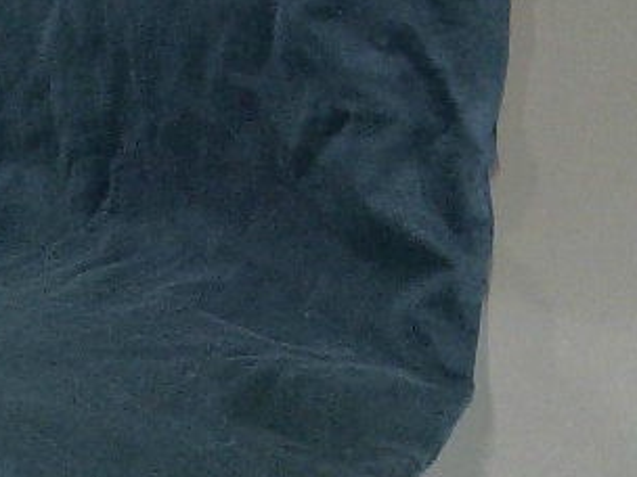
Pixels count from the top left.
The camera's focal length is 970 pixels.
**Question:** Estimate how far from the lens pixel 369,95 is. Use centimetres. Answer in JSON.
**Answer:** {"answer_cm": 33.1}

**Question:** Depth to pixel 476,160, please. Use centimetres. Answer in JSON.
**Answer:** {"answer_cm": 32.0}

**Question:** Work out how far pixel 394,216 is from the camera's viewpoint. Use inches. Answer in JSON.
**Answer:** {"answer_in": 13.4}

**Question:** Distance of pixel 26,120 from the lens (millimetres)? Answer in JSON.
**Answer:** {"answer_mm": 421}

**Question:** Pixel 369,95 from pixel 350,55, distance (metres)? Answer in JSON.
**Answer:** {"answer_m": 0.015}

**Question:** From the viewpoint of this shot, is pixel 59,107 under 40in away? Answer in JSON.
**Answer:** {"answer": true}

